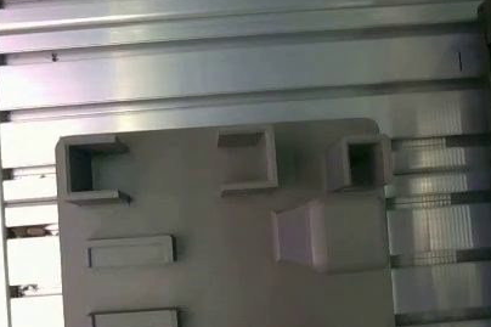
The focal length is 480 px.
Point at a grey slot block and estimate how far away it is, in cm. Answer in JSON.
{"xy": [144, 251], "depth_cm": 30.8}
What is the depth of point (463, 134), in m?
0.33
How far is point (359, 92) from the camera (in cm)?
33.2
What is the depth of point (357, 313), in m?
0.32
